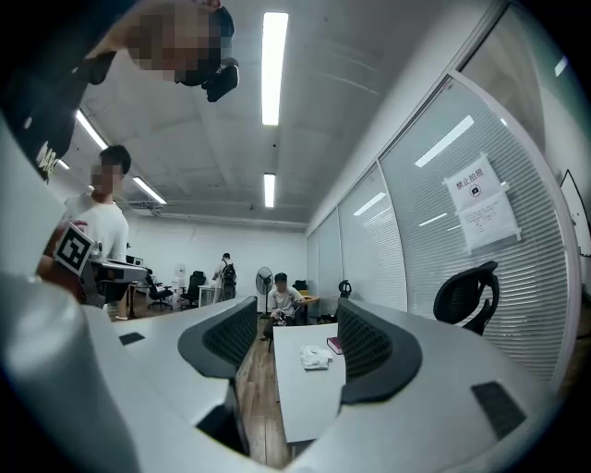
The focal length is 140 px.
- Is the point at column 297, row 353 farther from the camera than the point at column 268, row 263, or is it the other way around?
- The farther one is the point at column 268, row 263.
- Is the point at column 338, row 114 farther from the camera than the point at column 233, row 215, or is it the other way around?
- The farther one is the point at column 233, row 215.
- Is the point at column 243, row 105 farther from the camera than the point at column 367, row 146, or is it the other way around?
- The farther one is the point at column 243, row 105.
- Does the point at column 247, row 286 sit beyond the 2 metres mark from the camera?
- Yes
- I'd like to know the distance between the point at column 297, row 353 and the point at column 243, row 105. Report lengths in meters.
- 3.10 metres or so.
